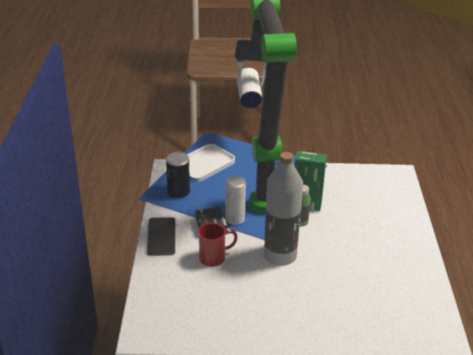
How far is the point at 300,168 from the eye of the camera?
6.588 ft

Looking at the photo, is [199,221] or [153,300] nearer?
[153,300]

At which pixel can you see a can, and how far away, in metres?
(178, 175), 2.063 metres

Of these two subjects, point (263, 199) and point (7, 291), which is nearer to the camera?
point (7, 291)

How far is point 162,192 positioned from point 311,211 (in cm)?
43.2

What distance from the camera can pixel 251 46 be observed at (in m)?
2.099

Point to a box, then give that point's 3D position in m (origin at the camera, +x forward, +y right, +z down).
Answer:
(312, 175), at (2.014, 0.207, -0.005)

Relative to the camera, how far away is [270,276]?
1.860 metres

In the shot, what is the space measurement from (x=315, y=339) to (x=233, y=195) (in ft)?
1.510

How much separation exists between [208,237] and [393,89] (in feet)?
8.636

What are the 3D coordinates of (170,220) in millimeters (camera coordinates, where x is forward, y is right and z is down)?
(2024, -182, 119)

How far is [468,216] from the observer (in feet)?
10.862

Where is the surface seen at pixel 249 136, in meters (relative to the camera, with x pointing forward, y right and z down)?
(3.830, 0.067, -0.213)

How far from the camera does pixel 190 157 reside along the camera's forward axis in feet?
7.496

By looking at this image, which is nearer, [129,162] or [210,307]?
[210,307]

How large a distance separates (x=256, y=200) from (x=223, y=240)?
9.37 inches

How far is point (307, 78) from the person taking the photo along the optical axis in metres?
4.361

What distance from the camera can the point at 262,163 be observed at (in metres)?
1.979

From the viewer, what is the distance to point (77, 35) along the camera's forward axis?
15.767 feet
